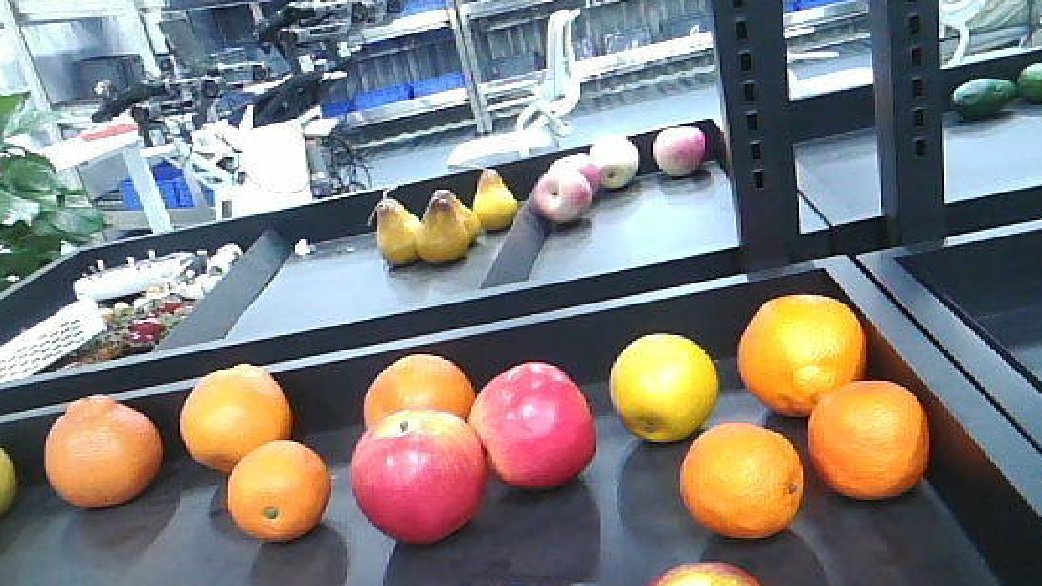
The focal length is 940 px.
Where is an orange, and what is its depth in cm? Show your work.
Pixel: (803, 341)
Edge pixels: (746, 386), (851, 312)
Size in the image = √((851 - 746)² + (386 - 312)²) = 128 px
Real size ≈ 9.3 cm
Distance from the camera = focal length × real size / size in the image = 940 × 9.3 / 128 = 68.3 cm
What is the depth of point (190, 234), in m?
1.65
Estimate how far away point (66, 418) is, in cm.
83.8
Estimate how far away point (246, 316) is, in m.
1.33
